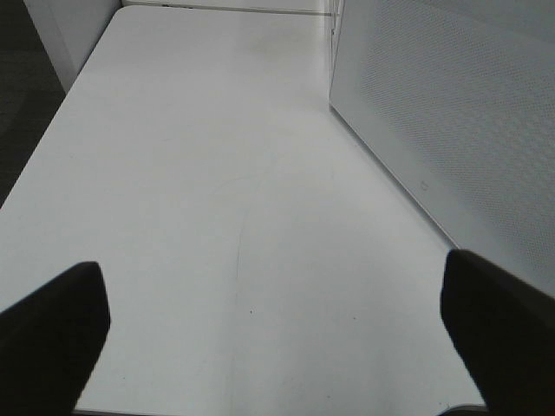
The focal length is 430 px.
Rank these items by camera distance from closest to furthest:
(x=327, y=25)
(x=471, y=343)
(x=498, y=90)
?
(x=471, y=343)
(x=498, y=90)
(x=327, y=25)

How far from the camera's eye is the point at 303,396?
339 millimetres

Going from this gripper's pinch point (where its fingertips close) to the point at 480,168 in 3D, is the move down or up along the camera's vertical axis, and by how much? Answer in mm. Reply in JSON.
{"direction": "up", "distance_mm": 49}

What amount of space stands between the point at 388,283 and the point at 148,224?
0.804 ft

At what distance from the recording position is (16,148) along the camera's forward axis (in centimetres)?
145.2

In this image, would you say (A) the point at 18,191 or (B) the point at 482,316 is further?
(A) the point at 18,191

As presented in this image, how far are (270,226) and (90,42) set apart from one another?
0.41 metres

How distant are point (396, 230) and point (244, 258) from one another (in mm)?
158

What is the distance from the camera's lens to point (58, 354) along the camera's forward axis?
3.81 inches

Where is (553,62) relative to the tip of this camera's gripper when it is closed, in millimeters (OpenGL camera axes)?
(175, 111, -151)

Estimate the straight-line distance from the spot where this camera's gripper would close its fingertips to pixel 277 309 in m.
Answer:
0.27

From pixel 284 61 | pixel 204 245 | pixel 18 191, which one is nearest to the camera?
pixel 204 245

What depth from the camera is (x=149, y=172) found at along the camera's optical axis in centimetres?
48.5

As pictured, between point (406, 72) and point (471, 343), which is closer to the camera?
point (471, 343)

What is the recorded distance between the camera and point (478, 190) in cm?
36.8

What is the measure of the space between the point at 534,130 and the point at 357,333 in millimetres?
211

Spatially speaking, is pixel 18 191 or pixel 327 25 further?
pixel 327 25

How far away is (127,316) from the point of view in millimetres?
379

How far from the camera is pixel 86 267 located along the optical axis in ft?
0.37

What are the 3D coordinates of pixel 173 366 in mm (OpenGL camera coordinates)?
(-84, -145, -353)

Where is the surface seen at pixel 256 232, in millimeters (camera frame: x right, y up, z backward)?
(-20, -44, -435)

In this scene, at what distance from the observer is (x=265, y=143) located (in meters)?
0.52

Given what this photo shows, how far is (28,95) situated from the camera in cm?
162.5

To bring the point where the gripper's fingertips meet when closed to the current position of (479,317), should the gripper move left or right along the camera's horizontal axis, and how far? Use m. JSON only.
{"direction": "right", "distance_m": 0.049}

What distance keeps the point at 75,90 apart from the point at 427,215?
470 millimetres

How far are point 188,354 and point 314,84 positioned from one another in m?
0.39

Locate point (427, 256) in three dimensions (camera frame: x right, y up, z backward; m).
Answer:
(0.149, -0.066, -0.421)
